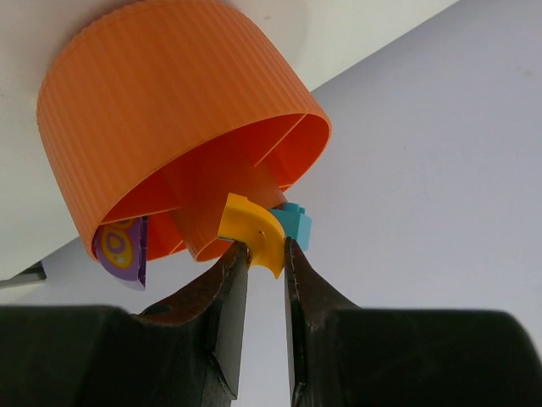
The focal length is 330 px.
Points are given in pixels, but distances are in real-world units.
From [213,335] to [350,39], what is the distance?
0.300 metres

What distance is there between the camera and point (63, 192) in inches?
6.28

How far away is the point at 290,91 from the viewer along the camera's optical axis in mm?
158

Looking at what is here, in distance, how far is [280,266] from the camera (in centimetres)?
14.2

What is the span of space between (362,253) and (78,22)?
32.7cm

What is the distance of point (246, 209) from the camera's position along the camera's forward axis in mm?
142

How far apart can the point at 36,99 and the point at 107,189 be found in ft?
0.303

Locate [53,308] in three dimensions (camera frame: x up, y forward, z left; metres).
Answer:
(-0.011, 0.034, 0.023)

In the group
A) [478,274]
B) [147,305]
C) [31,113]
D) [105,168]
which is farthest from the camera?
[147,305]

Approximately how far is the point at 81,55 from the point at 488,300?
41.1cm

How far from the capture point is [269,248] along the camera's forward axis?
14.3 centimetres

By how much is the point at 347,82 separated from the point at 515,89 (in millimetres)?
183

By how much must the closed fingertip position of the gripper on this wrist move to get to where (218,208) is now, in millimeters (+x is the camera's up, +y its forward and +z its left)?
(15, 19, 25)

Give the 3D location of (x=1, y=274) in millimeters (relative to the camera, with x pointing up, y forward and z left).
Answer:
(-82, 372, 313)

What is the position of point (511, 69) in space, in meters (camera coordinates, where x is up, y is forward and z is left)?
(0.148, 0.367, -0.260)

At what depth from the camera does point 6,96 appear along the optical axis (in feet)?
0.546

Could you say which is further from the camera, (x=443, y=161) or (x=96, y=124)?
(x=443, y=161)

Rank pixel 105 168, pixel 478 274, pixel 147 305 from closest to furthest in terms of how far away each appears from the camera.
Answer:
pixel 105 168 < pixel 478 274 < pixel 147 305

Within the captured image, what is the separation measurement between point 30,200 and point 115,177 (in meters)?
0.189

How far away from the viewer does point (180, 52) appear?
0.146m

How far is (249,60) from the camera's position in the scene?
0.157m

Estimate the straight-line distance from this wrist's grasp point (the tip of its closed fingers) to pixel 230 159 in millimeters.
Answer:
52

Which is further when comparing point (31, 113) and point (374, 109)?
point (374, 109)

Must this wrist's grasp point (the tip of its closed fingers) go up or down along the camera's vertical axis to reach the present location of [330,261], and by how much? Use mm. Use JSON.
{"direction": "down", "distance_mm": 50}

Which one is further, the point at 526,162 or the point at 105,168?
the point at 526,162

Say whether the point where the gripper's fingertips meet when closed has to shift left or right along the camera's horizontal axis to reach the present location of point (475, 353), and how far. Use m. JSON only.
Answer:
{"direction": "right", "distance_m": 0.024}

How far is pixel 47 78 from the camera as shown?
0.153 m
